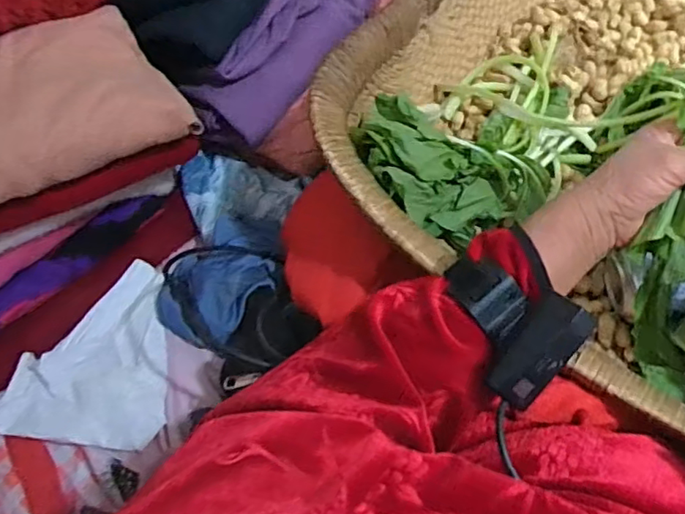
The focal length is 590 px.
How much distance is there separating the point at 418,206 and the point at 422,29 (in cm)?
20.7

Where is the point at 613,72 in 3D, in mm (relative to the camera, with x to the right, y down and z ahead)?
(281, -192, 576)

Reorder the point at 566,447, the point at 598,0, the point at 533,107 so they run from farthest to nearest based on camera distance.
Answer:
the point at 598,0, the point at 533,107, the point at 566,447

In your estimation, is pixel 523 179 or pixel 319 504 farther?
pixel 523 179

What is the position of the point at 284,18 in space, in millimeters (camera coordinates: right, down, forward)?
(-62, -266, 667)

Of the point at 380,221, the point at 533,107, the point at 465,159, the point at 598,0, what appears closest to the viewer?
the point at 380,221

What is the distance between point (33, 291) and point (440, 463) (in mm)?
503

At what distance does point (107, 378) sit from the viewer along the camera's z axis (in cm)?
61.1

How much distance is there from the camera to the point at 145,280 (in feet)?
2.192

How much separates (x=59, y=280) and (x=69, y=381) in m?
0.105

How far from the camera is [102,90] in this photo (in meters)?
0.526

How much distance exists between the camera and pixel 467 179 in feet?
1.613

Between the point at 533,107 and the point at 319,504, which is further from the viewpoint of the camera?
the point at 533,107

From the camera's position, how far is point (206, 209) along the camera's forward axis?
2.231 feet

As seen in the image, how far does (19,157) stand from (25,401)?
249mm

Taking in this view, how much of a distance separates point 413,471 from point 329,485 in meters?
0.042

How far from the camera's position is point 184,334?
63.6 cm

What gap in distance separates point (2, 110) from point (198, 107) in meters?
0.177

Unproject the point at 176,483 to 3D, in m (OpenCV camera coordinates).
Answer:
(-0.073, 0.101, 0.271)

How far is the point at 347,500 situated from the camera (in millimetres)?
259

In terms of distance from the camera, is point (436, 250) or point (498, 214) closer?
point (436, 250)

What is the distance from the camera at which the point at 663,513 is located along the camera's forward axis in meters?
0.318

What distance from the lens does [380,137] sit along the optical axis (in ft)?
1.496
